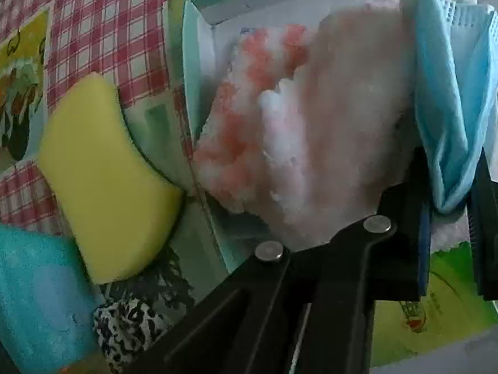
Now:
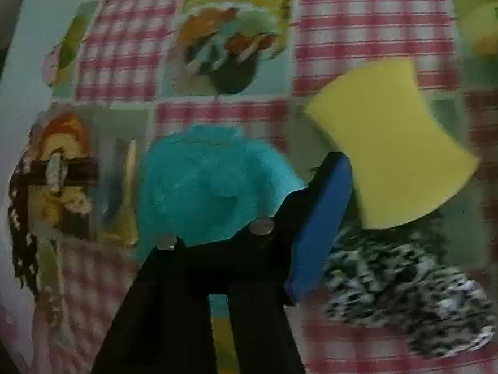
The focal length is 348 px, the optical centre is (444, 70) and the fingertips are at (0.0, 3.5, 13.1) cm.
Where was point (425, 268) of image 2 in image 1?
[158, 325]
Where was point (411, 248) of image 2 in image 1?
[142, 302]
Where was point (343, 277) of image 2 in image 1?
[104, 337]
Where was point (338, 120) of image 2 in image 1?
[53, 167]
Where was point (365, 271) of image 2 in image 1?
[116, 329]
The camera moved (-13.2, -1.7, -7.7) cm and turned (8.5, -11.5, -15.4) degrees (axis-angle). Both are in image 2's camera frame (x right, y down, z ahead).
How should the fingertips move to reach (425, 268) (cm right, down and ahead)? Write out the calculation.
In image 1: (158, 325)
Lens distortion: too large to triangulate
Estimated depth ≈ 16.7 cm
Right of the camera ≈ -1.0 cm
Down from the camera ≈ 10.8 cm
Offset = (right, down, depth) - fingertips = (-1.0, 10.8, 16.7) - (0.0, 3.5, 13.1) = (-1.0, 7.3, 3.6) cm
Would closing now pinch that exact spot? no
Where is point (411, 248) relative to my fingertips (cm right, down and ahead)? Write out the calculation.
In image 1: (142, 302)
Lens distortion: too large to triangulate
Estimated depth ≈ 17.5 cm
Right of the camera ≈ -1.8 cm
Down from the camera ≈ 9.9 cm
Offset = (right, down, depth) - fingertips = (-1.8, 9.9, 17.5) - (0.0, 3.5, 13.1) = (-1.8, 6.4, 4.4) cm
Would closing now pinch that exact spot? no
